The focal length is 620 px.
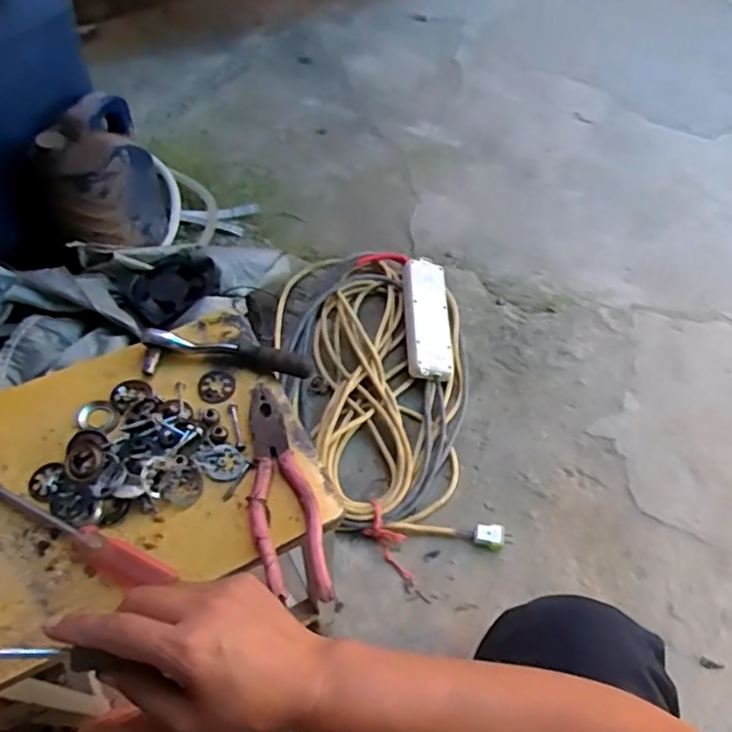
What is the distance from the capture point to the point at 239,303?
105.9 cm

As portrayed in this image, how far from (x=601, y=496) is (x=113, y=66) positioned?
1.303m

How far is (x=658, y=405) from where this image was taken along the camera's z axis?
104.3 cm

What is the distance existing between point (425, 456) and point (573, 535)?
262 millimetres

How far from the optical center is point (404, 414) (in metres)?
1.031

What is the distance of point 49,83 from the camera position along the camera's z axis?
928 mm

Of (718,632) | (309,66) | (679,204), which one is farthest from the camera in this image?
(309,66)

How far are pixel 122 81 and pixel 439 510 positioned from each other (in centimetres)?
114.0

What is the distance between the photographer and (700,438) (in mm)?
1001

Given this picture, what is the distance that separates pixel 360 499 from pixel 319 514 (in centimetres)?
48.2

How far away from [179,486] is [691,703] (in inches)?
29.87

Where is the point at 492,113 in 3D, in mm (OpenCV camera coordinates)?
(311, -603, 1565)

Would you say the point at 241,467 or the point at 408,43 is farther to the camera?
the point at 408,43

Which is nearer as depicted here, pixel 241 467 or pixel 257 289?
pixel 241 467

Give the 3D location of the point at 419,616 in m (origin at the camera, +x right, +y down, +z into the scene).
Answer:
(0.081, 0.378, 0.890)

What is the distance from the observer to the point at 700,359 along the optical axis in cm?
110.9

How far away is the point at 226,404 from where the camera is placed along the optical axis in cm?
54.2

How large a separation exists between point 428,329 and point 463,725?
2.638ft

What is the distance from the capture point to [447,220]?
134.0 centimetres

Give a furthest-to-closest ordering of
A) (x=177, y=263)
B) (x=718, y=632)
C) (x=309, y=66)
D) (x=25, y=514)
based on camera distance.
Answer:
(x=309, y=66), (x=177, y=263), (x=718, y=632), (x=25, y=514)

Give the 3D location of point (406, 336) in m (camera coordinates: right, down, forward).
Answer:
(0.073, -0.046, 1.095)

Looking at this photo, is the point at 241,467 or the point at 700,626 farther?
the point at 700,626

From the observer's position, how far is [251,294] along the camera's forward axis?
107.9 centimetres
